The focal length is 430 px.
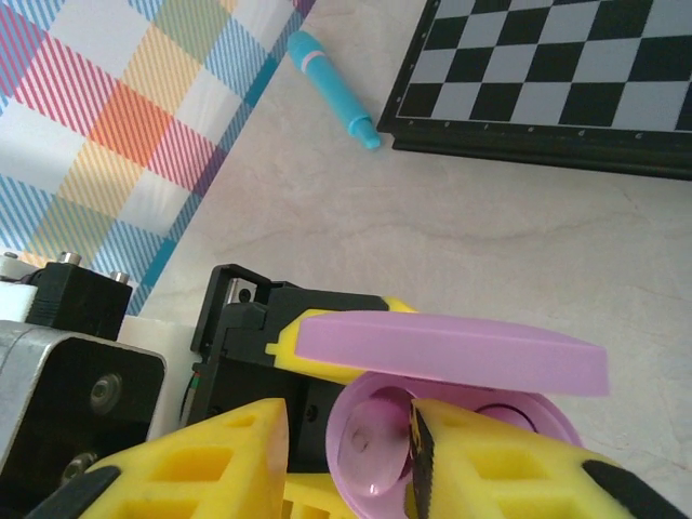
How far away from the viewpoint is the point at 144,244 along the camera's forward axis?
0.679 m

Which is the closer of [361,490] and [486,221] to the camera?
[361,490]

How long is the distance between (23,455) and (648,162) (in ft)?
1.343

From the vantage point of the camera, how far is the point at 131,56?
1.833ft

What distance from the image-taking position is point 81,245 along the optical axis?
0.611 m

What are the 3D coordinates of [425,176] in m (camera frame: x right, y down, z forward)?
(0.091, -0.090, 0.455)

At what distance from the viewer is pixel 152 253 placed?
0.696m

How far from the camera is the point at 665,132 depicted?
30.9cm

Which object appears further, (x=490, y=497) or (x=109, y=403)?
(x=109, y=403)

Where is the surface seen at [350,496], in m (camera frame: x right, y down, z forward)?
(0.002, 0.055, 0.098)

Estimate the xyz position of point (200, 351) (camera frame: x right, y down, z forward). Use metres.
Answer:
(-0.051, 0.033, 0.153)

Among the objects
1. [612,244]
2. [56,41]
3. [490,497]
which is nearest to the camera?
[490,497]

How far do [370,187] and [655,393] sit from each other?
32.3 cm

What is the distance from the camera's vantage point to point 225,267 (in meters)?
0.160

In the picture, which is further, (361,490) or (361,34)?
(361,34)

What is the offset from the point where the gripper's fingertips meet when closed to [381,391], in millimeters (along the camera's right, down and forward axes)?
(8, -3, 12)

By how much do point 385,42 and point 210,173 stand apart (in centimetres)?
35.0

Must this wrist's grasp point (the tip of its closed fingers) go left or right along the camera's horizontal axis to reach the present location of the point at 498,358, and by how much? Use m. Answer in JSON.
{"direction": "right", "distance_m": 0.023}

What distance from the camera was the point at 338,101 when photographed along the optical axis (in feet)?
1.689

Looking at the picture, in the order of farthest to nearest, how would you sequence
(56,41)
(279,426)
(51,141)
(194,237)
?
(194,237)
(51,141)
(56,41)
(279,426)

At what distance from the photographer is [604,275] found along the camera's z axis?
339mm

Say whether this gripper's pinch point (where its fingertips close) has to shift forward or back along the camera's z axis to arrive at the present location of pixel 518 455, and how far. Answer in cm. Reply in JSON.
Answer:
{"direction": "back", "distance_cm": 2.4}

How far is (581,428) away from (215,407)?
296 millimetres

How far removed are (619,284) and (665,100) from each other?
0.142 m

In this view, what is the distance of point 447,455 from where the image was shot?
0.214 feet

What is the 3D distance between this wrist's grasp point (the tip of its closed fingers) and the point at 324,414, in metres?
0.075

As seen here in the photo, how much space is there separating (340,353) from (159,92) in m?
0.640
